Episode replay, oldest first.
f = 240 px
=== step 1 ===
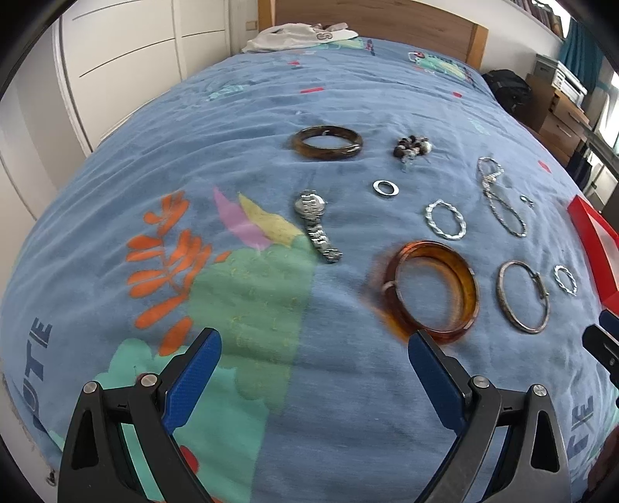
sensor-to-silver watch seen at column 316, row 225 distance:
17.2 cm
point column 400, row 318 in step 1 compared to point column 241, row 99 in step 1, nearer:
point column 400, row 318 in step 1
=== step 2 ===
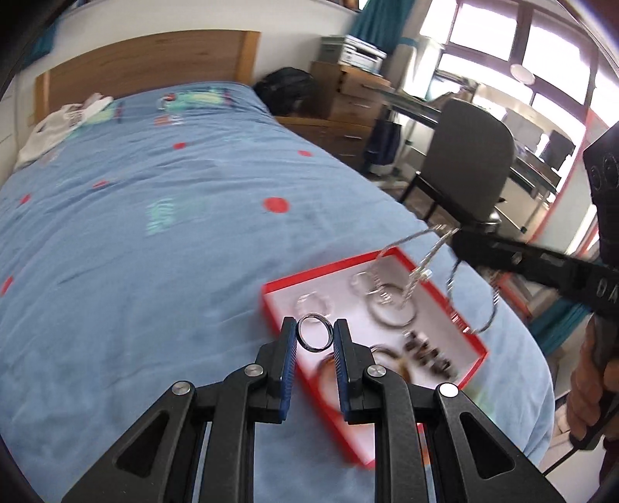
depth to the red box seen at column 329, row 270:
28.5 cm
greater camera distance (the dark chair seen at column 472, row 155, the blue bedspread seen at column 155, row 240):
the dark chair
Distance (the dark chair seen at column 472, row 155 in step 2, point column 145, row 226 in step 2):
104.8 cm
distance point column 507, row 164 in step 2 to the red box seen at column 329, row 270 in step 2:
85.7 cm
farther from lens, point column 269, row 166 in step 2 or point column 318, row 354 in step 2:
point column 269, row 166 in step 2
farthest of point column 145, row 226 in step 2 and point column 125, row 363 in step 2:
point column 145, row 226 in step 2
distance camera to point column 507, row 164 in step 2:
60.4 cm
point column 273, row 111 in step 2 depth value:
122.8 cm
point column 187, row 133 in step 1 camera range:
25.0 cm
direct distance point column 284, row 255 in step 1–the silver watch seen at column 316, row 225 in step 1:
3.5 cm
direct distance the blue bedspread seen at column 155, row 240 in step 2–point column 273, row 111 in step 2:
131.0 cm
